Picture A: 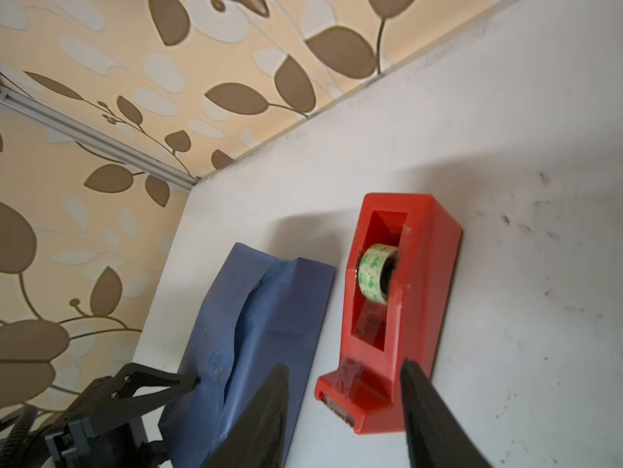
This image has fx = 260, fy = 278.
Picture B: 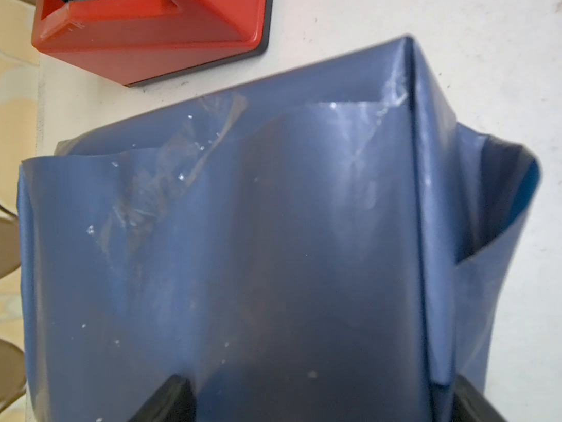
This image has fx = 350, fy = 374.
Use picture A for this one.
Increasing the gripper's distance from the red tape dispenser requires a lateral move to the left.
